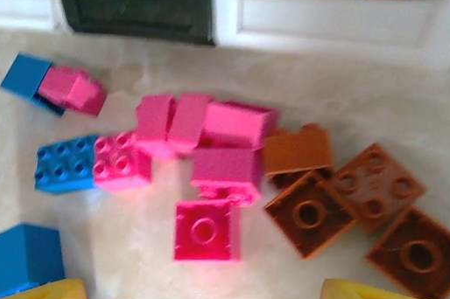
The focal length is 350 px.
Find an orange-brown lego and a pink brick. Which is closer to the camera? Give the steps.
Orange-brown lego: at (418, 253), depth ≈ 14.5 cm
Pink brick: at (207, 224), depth ≈ 17.9 cm
Comparison: 14.5 < 17.9
Answer: orange-brown lego
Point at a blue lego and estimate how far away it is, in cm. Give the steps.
Pixel: (27, 72)
Opposite edges: (30, 101), (50, 61)
Size in pixels = √((50 − 30)² + (101 − 61)²) = 45 px
Actual size ≈ 3.2 cm
Depth = focal length × actual size / size in pixels = 350 × 3.2 / 45 = 24.9 cm
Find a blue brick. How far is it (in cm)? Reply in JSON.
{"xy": [23, 254], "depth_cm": 20.2}
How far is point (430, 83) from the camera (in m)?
0.18
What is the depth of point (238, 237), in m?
0.18
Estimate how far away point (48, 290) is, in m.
0.08
